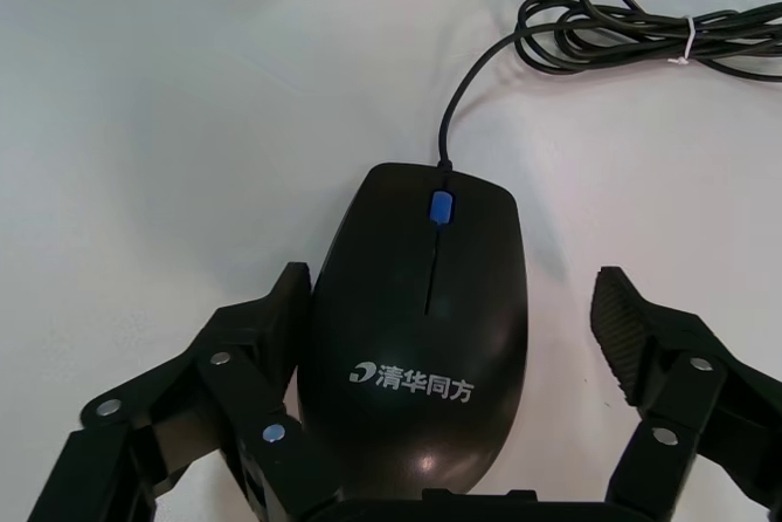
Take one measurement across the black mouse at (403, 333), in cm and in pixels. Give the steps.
True size ≈ 6.1 cm
Endpoints: (310, 319), (525, 353)
Apparent size = √((525 − 310)² + (353 − 319)²) = 218 px
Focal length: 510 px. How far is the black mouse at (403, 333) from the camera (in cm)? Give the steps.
Distance = focal length × true size ÷ apparent size = 510 × 6.1 ÷ 218 = 14.3 cm
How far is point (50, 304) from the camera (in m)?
0.156
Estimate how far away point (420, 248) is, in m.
0.149
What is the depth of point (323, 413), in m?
0.131
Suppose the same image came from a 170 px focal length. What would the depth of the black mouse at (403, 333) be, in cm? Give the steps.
Distance = focal length × true size ÷ apparent size = 170 × 6.1 ÷ 218 = 4.8 cm
